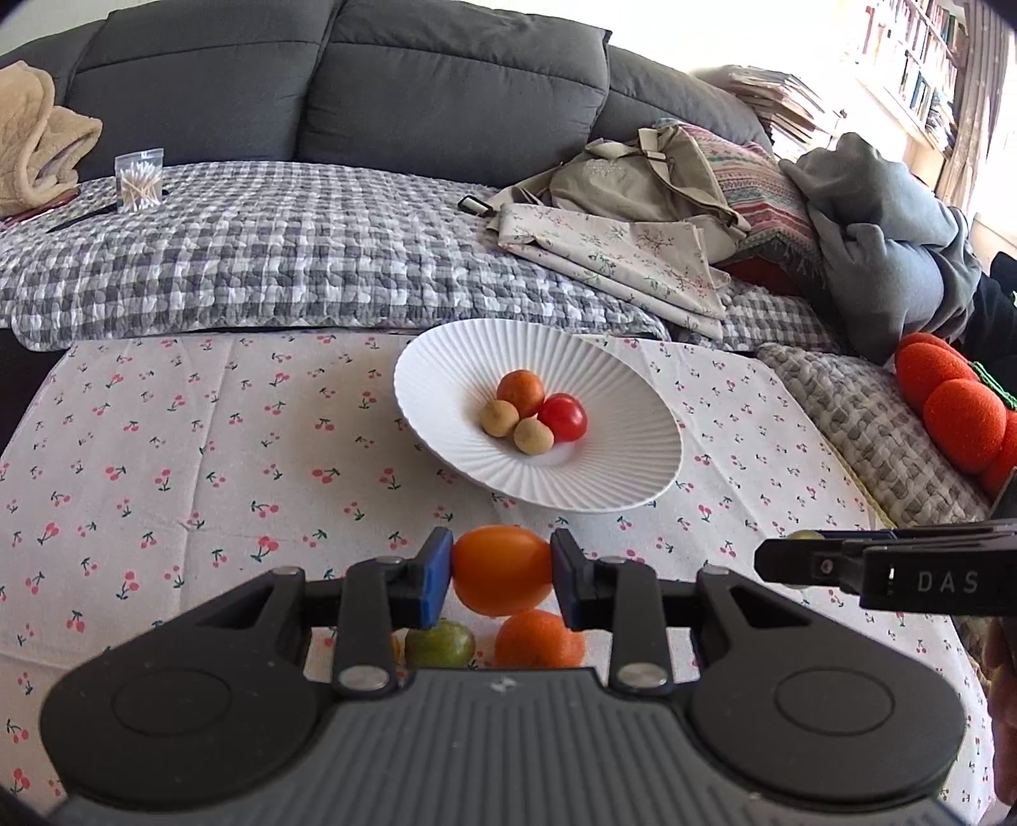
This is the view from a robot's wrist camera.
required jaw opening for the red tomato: 4 cm
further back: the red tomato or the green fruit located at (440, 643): the red tomato
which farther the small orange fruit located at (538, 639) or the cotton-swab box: the cotton-swab box
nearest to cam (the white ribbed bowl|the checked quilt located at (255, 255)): the white ribbed bowl
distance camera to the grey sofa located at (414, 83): 71 cm
